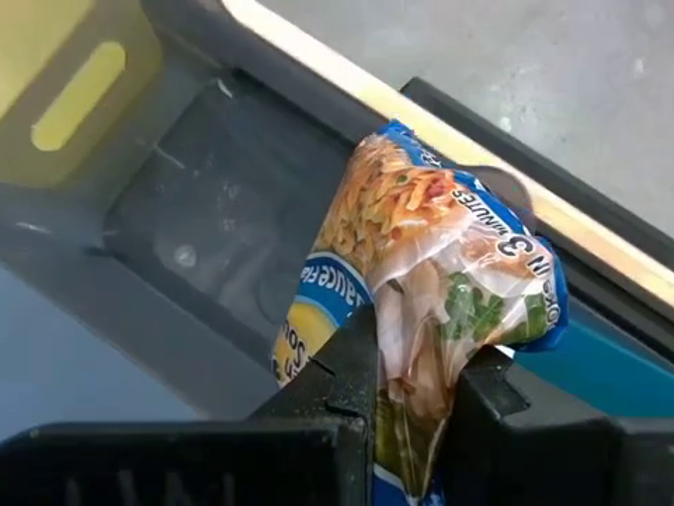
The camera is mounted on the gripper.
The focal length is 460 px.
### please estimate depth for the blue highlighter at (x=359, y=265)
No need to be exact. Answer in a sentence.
There isn't a blue highlighter in this view.

### Point to the grey bin, then give the depth in inches.
(x=186, y=211), 10 inches

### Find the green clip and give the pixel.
I can't answer that: there isn't a green clip in the photo.

